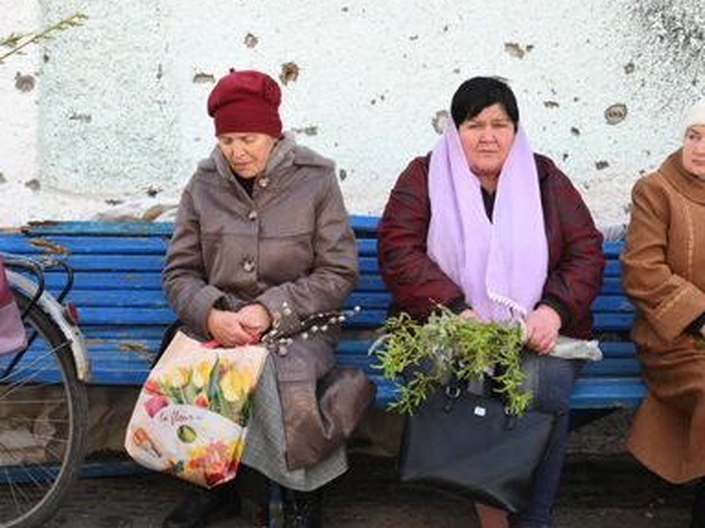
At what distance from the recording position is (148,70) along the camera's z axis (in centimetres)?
433

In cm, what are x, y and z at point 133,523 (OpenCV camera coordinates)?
(-74, 88, 357)

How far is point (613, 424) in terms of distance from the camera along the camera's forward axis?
14.7 feet

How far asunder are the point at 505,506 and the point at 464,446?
202 millimetres

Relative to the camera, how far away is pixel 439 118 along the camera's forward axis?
4.38 metres

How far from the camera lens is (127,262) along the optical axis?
400cm

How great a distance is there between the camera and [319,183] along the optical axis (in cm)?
344

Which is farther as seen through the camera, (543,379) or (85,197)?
(85,197)

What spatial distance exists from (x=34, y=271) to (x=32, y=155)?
45.1 inches

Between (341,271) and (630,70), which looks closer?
(341,271)

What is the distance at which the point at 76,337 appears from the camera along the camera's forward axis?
326cm

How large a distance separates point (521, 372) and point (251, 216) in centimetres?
98

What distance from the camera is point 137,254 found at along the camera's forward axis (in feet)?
13.2

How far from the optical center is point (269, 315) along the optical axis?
3274 millimetres

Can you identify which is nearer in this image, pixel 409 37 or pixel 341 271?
pixel 341 271

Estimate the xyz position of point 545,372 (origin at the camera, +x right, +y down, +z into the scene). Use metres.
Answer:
(0.59, 0.33, 3.29)

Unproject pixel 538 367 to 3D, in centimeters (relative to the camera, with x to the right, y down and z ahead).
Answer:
(57, 32, 328)

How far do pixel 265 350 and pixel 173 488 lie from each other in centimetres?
101

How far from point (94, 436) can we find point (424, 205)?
5.33 feet

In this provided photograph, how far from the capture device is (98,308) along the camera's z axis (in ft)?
12.9

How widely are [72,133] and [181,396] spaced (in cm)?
163
